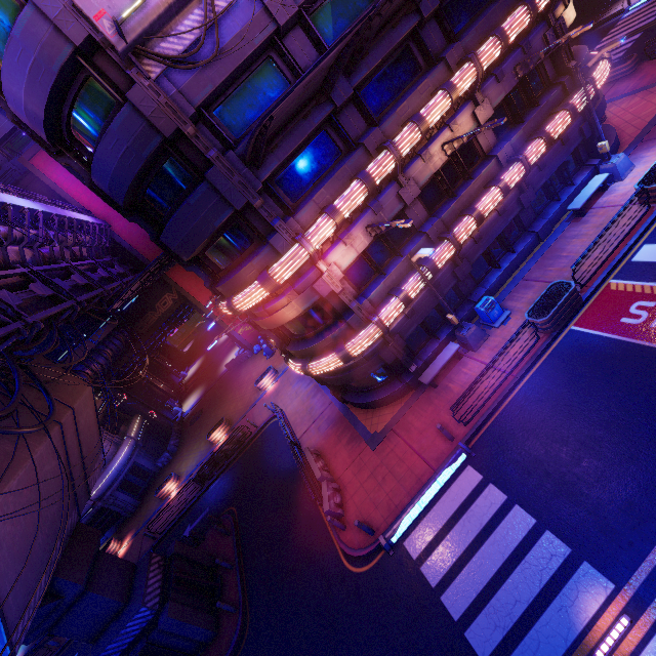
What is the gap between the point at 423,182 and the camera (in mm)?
14359

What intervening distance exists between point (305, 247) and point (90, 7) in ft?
28.0

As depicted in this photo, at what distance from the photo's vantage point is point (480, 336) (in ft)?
50.9

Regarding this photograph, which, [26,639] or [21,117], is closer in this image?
[21,117]

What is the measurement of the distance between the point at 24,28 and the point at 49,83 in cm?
125

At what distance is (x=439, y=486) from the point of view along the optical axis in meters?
12.5

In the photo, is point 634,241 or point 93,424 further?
point 93,424

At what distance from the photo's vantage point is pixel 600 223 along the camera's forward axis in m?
15.6

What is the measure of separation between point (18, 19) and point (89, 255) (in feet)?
62.9

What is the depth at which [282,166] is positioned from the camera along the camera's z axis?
12.7 meters

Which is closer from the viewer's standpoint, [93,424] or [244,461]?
[93,424]

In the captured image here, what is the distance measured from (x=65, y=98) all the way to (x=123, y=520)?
1361 inches

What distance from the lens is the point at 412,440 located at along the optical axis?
14.7 meters

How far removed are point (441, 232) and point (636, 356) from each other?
8.45 meters

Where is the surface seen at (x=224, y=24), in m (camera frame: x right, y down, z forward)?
(-3.34, -9.87, 10.65)

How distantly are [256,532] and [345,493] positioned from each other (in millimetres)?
6433

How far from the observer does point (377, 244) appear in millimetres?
15039

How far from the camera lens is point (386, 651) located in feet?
33.7

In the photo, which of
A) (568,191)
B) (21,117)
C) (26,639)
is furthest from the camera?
(568,191)

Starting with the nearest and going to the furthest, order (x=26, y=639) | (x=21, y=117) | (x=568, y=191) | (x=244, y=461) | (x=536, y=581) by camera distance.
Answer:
(x=536, y=581)
(x=21, y=117)
(x=26, y=639)
(x=568, y=191)
(x=244, y=461)

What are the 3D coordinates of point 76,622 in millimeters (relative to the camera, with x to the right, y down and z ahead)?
(-10303, 12066, 13430)

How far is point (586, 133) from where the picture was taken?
54.9 feet

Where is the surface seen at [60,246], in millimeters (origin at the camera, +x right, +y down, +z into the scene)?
(-16726, -5105, 20547)
